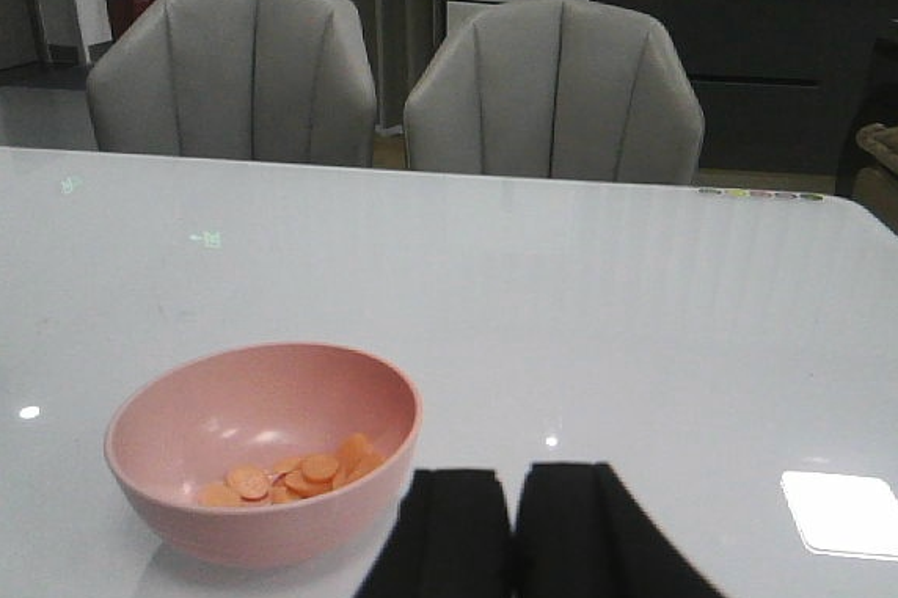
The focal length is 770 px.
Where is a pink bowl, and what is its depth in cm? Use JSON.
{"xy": [264, 402], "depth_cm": 41.0}
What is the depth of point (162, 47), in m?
1.328
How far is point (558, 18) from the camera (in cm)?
131.4
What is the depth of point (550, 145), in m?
1.342
